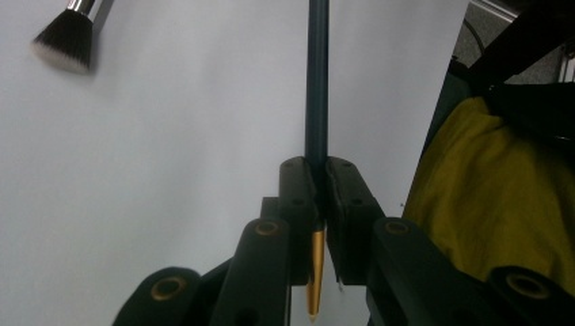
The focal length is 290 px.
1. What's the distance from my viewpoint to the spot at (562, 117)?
about 10.2 inches
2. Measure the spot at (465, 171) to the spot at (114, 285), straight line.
about 11.7 inches
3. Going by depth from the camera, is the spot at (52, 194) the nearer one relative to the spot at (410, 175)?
yes
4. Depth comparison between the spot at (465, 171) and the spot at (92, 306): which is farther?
the spot at (465, 171)
